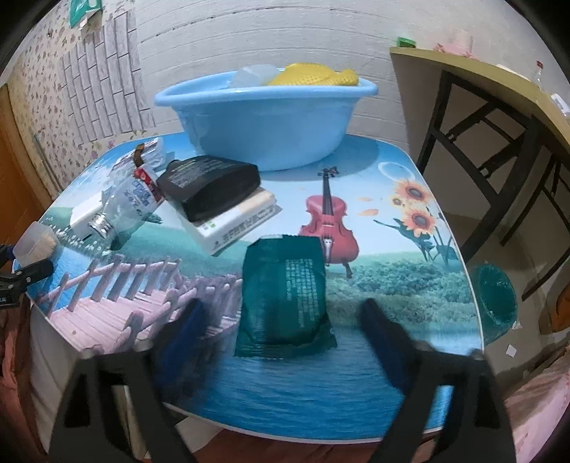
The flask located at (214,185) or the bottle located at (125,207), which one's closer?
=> flask
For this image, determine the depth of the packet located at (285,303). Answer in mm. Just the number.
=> 117
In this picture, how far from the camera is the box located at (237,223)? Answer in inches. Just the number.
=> 5.8
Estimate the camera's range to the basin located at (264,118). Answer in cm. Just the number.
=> 15.2
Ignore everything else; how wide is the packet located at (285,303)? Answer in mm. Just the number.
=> 47
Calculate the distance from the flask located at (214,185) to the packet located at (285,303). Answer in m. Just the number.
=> 0.083
